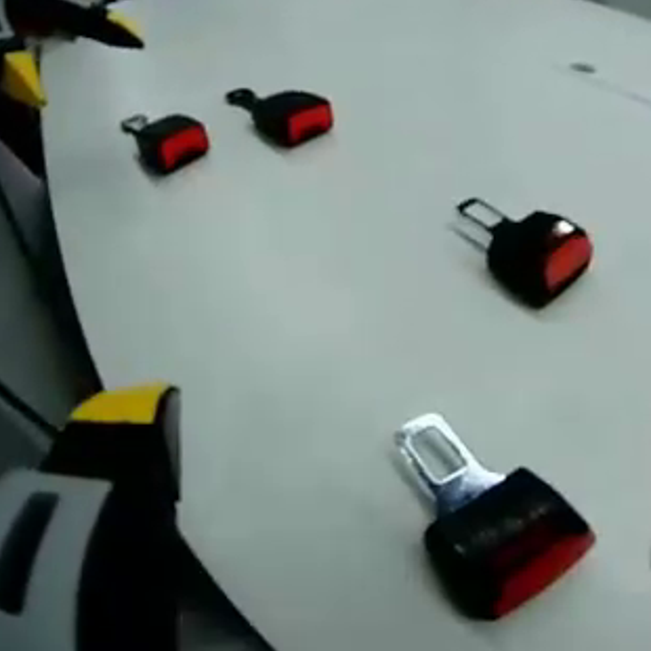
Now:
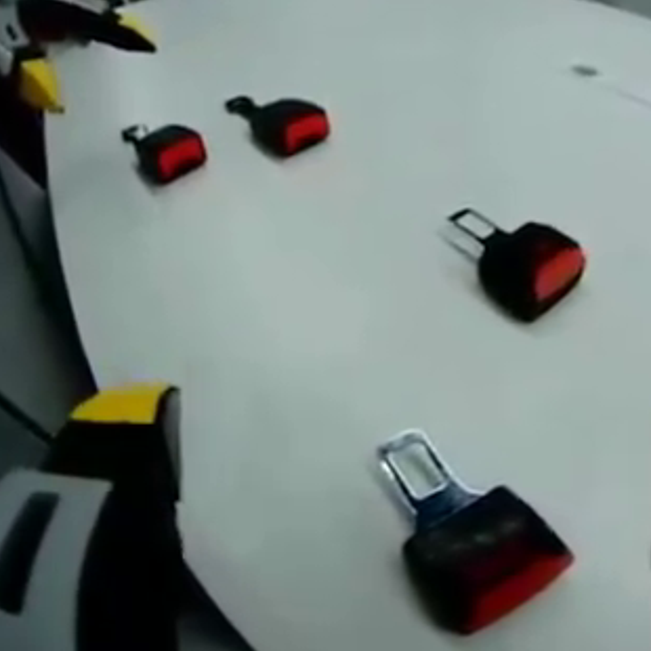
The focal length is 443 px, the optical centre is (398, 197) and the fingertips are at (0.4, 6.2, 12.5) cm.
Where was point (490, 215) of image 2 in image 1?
[497, 204]
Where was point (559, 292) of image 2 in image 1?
[569, 279]
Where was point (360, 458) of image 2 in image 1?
[374, 446]
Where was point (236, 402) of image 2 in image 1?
[240, 393]
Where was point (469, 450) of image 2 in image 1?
[483, 433]
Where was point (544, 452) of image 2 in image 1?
[559, 436]
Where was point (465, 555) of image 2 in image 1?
[491, 538]
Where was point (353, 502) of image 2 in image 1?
[368, 492]
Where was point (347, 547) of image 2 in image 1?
[362, 537]
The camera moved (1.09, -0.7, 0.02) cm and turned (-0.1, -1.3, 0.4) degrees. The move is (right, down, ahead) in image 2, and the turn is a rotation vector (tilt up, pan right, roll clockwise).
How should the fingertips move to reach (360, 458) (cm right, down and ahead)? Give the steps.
Match in image 1: (374, 446)
Lens distortion: too large to triangulate
Estimated depth ≈ 16.9 cm
Right of the camera ≈ -1.7 cm
Down from the camera ≈ 11.5 cm
Offset = (right, down, depth) - fingertips = (-1.7, 11.5, 16.9) - (0.4, 6.2, 12.5) = (-2.1, 5.3, 4.4) cm
Would closing now pinch that exact spot? no
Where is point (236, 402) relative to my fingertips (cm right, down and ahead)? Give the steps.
Match in image 1: (240, 393)
Lens distortion: too large to triangulate
Estimated depth ≈ 18.9 cm
Right of the camera ≈ -7.9 cm
Down from the camera ≈ 10.0 cm
Offset = (right, down, depth) - fingertips = (-7.9, 10.0, 18.9) - (0.4, 6.2, 12.5) = (-8.3, 3.8, 6.4) cm
Would closing now pinch that exact spot? no
